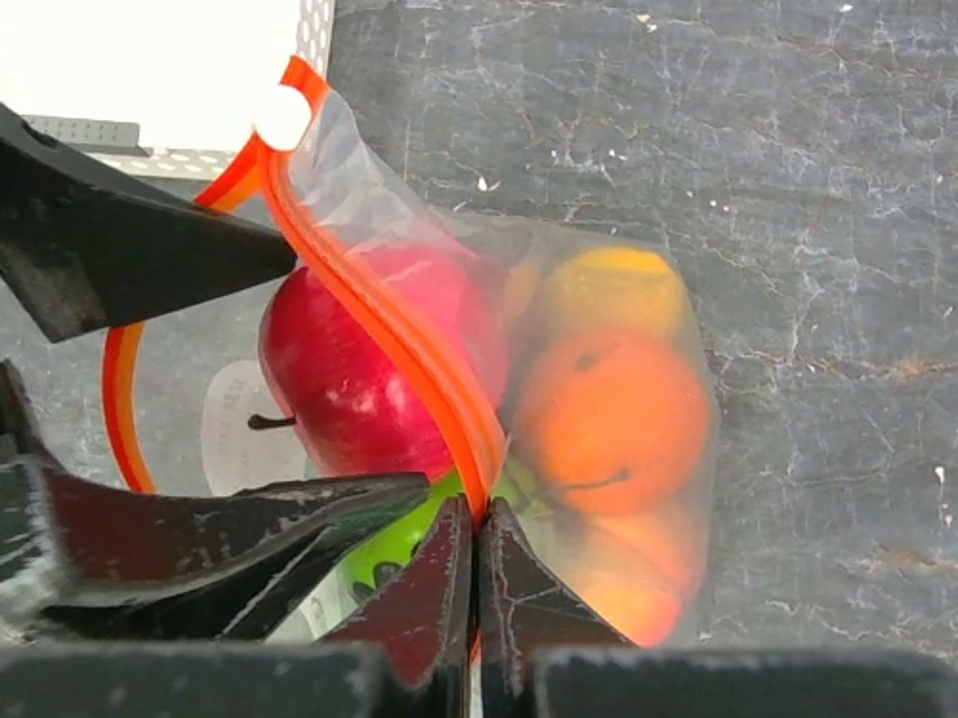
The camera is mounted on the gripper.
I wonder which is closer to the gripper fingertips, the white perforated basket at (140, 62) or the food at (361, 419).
The food.
